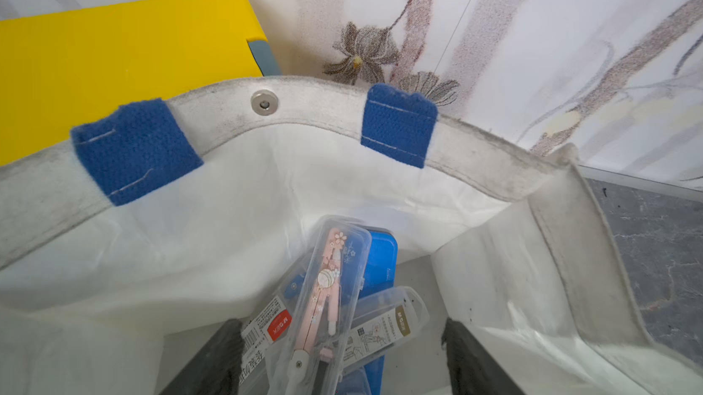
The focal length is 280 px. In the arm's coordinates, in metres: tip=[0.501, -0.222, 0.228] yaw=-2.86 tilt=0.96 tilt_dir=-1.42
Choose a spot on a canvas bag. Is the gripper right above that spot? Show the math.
Canvas bag: at (66, 277)
Where the gripper would land: (310, 331)
Offset right in the picture ≈ -0.112 m
Offset up in the picture ≈ 0.020 m
Picture right, in the arm's axes = (cos(yaw), sin(yaw)) = (cos(-2.86), sin(-2.86)) = (-0.961, -0.278)
Picture up, in the arm's axes = (-sin(yaw), cos(yaw)) = (0.278, -0.961)
Move = offset right × picture right + offset up × picture up = -0.112 × (-0.961, -0.278) + 0.020 × (0.278, -0.961) = (0.113, 0.012) m
New position = tip + move = (0.501, -0.222) + (0.113, 0.012) = (0.614, -0.210) m
Length of the move = √(0.113² + 0.012²) = 0.114 m
Lined up (within 0.02 m)? 0.114 ≥ 0.02, so no
